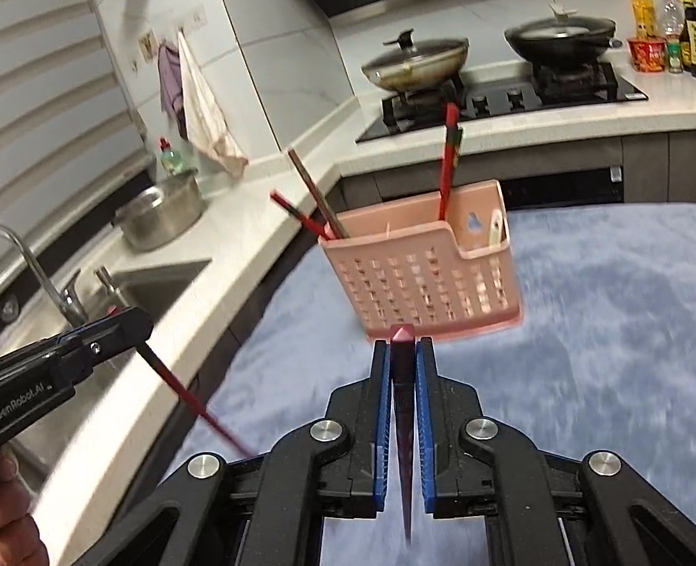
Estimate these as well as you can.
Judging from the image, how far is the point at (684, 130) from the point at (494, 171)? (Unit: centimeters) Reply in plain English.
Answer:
Straight-line distance, the point at (684, 130) to the point at (494, 171): 47.1 cm.
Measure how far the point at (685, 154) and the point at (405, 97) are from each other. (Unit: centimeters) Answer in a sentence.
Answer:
The Euclidean distance from the point at (685, 154) to the point at (405, 97) measures 78.8 cm.
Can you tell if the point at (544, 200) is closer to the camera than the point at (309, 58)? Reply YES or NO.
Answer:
YES
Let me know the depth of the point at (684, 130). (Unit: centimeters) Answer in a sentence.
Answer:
The image puts the point at (684, 130) at a depth of 58.4 cm.
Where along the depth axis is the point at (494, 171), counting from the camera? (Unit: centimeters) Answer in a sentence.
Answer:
From the look of it, the point at (494, 171) is 83.1 cm from the camera.
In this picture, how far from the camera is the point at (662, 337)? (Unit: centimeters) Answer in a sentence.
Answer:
The z-distance from the camera to the point at (662, 337) is 29.1 cm.
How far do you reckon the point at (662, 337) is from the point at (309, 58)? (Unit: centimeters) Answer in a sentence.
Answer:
In the real scene, the point at (662, 337) and the point at (309, 58) are separated by 120.8 cm, point to point.
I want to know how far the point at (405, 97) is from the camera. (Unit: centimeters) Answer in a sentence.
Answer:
The camera is separated from the point at (405, 97) by 106.5 cm.
